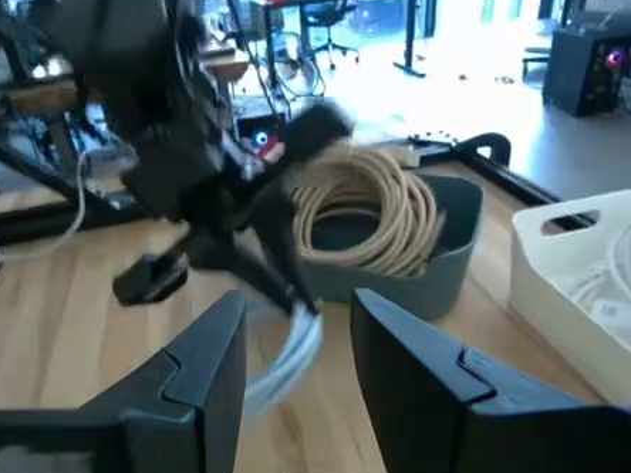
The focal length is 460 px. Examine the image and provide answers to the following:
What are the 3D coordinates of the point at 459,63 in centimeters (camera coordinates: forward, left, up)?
(390.1, -115.2, 140.2)

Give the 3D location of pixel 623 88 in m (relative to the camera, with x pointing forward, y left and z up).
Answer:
(3.031, -1.858, 0.899)

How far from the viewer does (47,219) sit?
1.898 feet

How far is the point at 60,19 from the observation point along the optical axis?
0.731ft

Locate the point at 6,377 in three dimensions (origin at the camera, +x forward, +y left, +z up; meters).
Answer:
(0.374, 0.267, -0.122)

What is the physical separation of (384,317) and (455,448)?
30 mm

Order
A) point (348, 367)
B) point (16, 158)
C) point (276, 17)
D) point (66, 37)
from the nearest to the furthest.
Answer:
point (66, 37), point (348, 367), point (16, 158), point (276, 17)

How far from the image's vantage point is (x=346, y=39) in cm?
383.5

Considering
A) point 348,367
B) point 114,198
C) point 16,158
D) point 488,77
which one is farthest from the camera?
point 488,77

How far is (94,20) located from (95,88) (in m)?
0.03

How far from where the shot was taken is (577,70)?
2959mm

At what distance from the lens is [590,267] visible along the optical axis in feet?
1.34

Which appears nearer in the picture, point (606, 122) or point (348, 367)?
point (348, 367)

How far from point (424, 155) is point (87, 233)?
47.4cm

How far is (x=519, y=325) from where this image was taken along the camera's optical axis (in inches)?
16.12

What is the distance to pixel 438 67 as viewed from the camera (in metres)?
3.87

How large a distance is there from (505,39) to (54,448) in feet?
15.08

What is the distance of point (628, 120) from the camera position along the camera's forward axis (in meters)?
2.90

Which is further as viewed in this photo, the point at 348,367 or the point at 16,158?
the point at 16,158

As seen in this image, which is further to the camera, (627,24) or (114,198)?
(627,24)

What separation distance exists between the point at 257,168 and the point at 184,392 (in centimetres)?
23.6

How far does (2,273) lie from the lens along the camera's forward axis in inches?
19.96

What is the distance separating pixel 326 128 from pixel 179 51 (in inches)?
3.59
